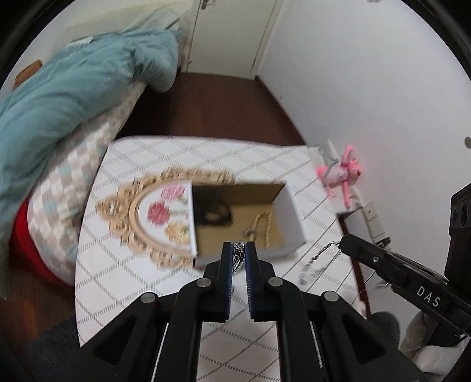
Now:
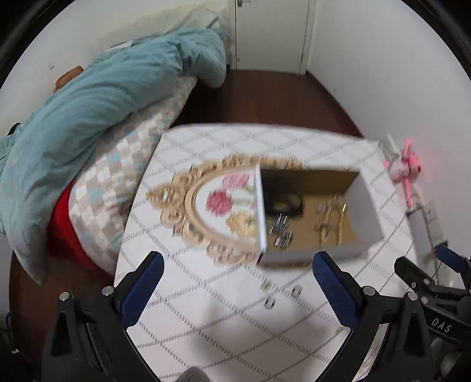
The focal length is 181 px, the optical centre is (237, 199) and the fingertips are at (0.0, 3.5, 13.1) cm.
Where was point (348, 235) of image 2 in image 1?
[276, 239]
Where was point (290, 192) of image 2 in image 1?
[220, 204]
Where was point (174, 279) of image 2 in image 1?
[125, 283]
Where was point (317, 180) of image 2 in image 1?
[244, 193]
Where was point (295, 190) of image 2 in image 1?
[224, 201]
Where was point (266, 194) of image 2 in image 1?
[197, 207]
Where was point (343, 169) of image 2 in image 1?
[269, 181]
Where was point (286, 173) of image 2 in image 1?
[214, 187]
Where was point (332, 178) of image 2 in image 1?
[258, 191]
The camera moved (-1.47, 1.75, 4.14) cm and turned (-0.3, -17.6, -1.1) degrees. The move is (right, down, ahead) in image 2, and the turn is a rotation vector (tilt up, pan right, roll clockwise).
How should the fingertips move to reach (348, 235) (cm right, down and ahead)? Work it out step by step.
Match in image 1: (276, 239)
Lens distortion: too large to triangulate
Estimated depth ≈ 25.6 cm
Right of the camera ≈ 18.6 cm
Down from the camera ≈ 6.0 cm
Offset = (right, down, depth) − fingertips = (18.6, 6.0, 25.6) − (0.0, 3.5, 13.1) = (18.6, 2.5, 12.5) cm
Between the fingers? no
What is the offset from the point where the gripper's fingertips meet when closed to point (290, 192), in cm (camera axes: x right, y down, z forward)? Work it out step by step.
Match in image 1: (220, 204)
Lens distortion: too large to triangulate
Estimated depth ≈ 28.6 cm
Right of the camera ≈ 8.8 cm
Down from the camera ≈ -1.1 cm
Offset = (right, down, depth) − fingertips = (8.8, -1.1, 28.6) − (0.0, 3.5, 13.1) = (8.8, -4.6, 15.5) cm
Between the fingers? no
